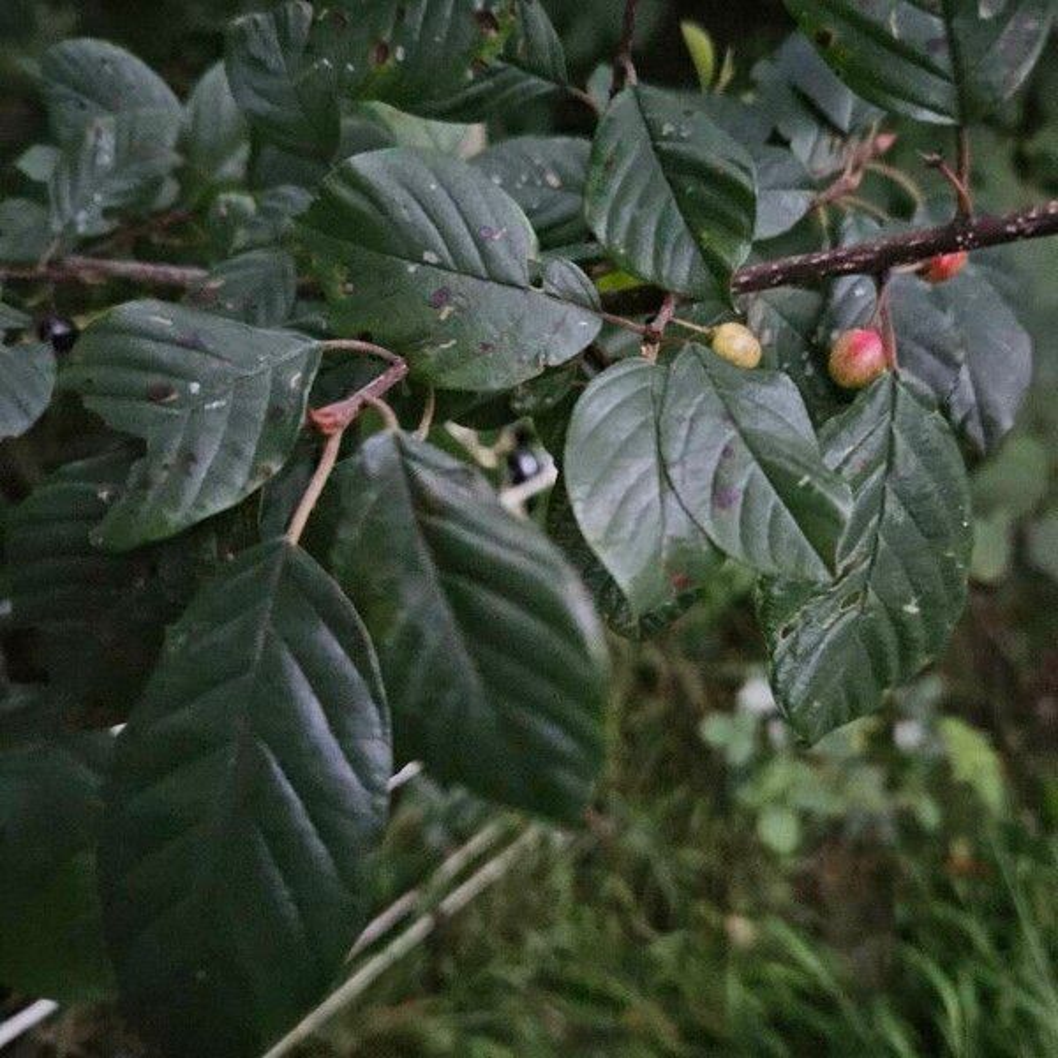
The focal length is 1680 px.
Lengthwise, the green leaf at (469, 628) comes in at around 4.6 centimeters.
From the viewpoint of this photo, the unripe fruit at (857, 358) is 23.4 centimeters away.
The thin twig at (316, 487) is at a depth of 18.6 centimeters.
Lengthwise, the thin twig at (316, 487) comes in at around 1.4 centimeters.
